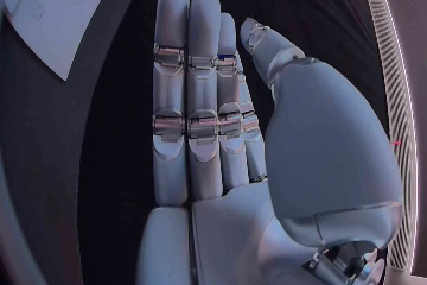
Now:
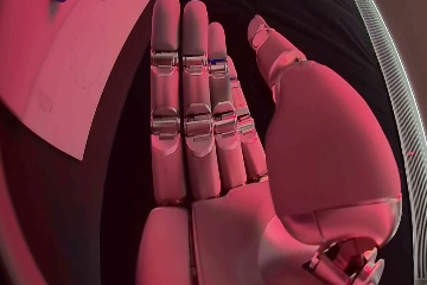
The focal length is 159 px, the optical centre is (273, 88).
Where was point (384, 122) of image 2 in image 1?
[376, 107]
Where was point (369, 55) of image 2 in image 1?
[369, 36]
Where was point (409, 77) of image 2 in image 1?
[406, 68]
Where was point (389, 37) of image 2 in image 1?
[392, 24]
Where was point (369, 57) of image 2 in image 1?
[369, 39]
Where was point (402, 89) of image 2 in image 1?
[398, 78]
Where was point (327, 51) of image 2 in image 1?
[328, 23]
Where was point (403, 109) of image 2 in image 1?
[397, 98]
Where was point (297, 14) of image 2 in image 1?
out of view
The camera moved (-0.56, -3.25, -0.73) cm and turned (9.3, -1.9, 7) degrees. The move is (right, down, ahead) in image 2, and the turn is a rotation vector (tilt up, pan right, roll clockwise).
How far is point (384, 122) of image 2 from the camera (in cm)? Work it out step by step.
Same point in image 1: (376, 107)
Lens distortion: too large to triangulate
Estimated depth ≈ 118.4 cm
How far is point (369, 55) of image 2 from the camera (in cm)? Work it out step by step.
Same point in image 1: (369, 36)
Lens distortion: too large to triangulate
Estimated depth ≈ 148.1 cm
